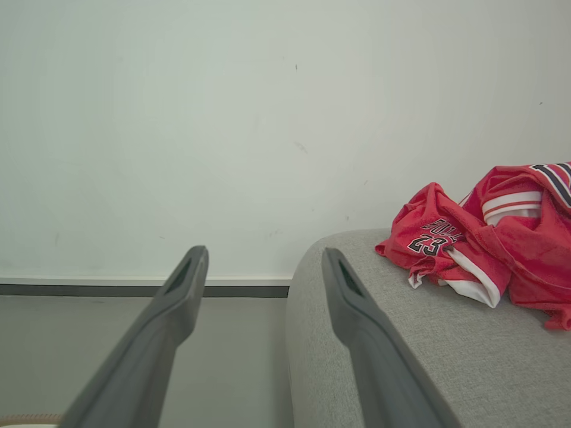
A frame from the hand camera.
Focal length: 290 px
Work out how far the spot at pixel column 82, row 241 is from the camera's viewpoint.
About 28.5 inches
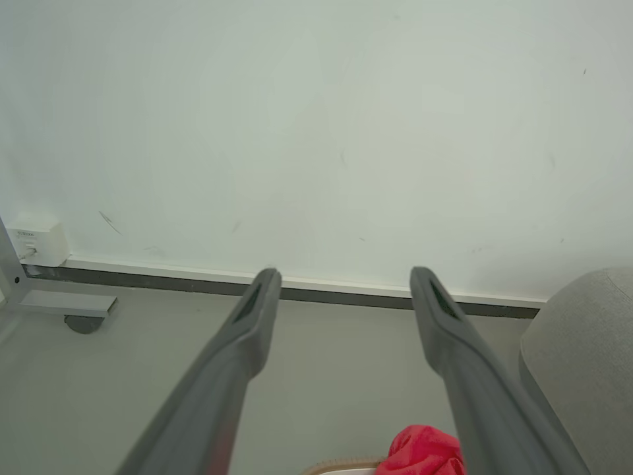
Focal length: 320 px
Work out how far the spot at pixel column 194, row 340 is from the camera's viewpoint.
About 26.9 inches
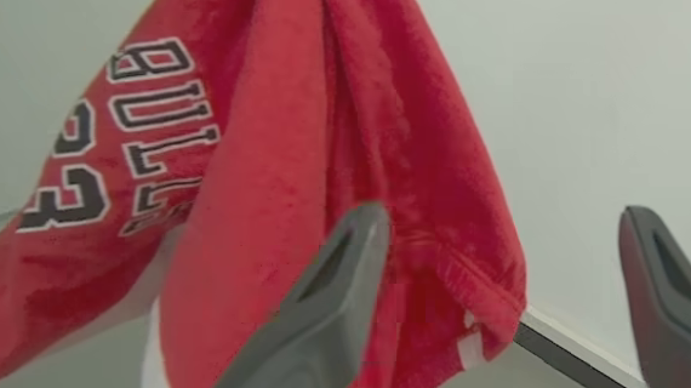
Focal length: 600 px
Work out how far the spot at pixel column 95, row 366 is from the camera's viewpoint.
About 32.4 inches
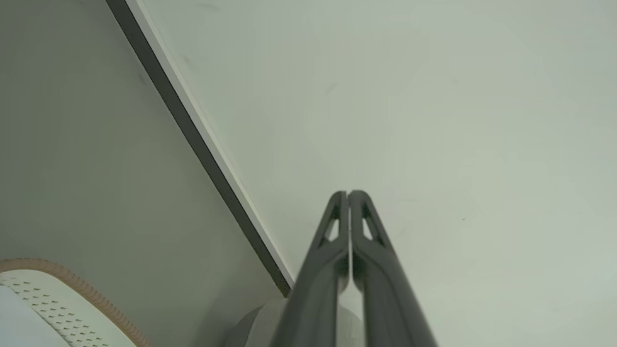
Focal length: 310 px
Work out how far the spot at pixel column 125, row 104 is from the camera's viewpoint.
About 24.9 inches
